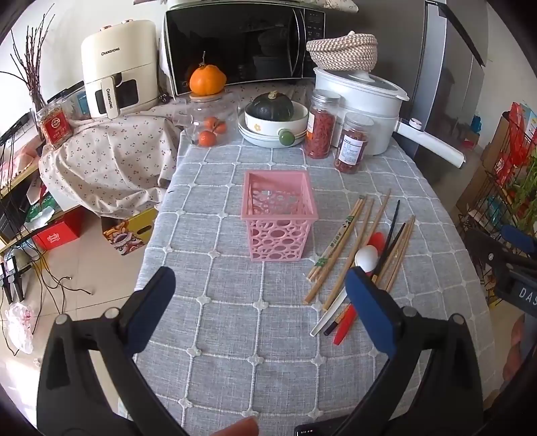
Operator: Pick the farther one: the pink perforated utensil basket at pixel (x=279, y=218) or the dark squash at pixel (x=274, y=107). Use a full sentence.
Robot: Of the pink perforated utensil basket at pixel (x=279, y=218) and the dark squash at pixel (x=274, y=107), the more remote from the camera is the dark squash.
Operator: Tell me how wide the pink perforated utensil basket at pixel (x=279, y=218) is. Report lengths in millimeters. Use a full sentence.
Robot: The pink perforated utensil basket at pixel (x=279, y=218) has a width of 76 millimeters.
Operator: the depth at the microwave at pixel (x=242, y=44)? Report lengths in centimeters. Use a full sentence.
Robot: The range from the camera to the microwave at pixel (x=242, y=44) is 40.4 centimeters.
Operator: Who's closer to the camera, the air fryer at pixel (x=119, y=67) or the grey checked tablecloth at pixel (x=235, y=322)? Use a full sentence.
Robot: Comparing the air fryer at pixel (x=119, y=67) with the grey checked tablecloth at pixel (x=235, y=322), the nearer to the camera is the grey checked tablecloth.
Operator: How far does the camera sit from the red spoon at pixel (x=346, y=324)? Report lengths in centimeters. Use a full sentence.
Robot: The red spoon at pixel (x=346, y=324) has a depth from the camera of 20.1 centimeters.
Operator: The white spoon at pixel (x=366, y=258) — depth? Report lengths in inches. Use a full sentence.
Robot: Relative to the camera, the white spoon at pixel (x=366, y=258) sits at a depth of 10.0 inches.
